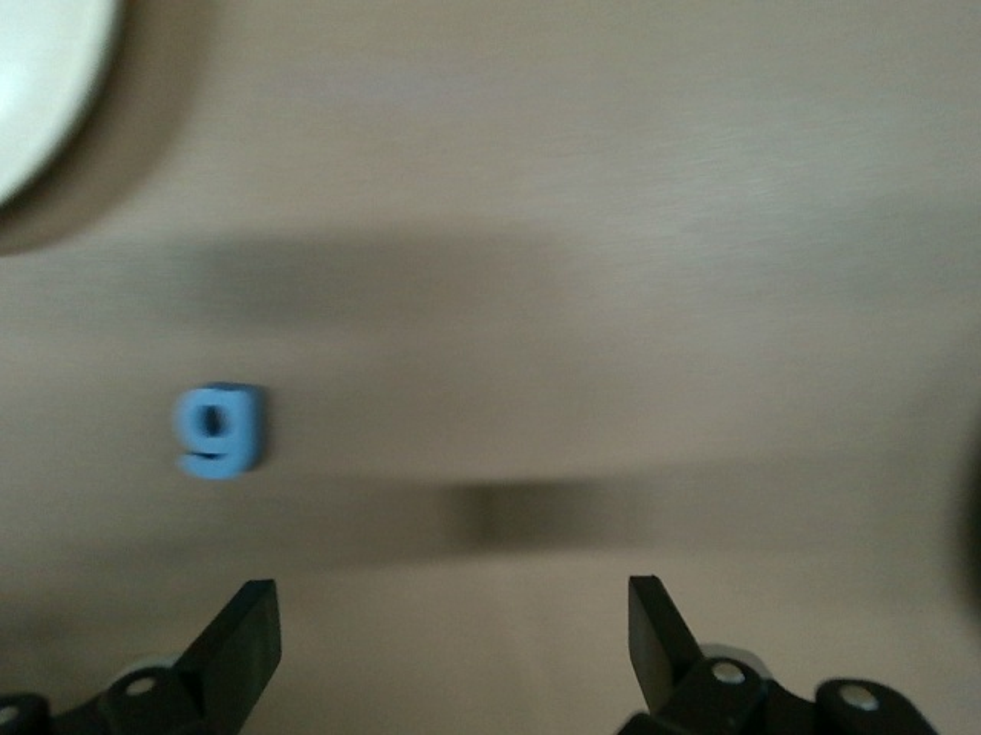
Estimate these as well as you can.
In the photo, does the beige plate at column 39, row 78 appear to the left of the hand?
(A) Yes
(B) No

(A) Yes

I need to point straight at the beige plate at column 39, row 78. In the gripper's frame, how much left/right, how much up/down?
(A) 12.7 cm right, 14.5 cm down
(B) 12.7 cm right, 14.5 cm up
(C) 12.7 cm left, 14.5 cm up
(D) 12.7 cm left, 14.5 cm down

(C) 12.7 cm left, 14.5 cm up

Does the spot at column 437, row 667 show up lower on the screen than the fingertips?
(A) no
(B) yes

(B) yes

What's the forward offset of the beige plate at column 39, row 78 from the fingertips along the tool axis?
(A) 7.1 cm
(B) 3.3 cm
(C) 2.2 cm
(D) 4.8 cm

(B) 3.3 cm

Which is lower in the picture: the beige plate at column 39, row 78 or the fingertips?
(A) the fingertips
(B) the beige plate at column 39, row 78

(A) the fingertips

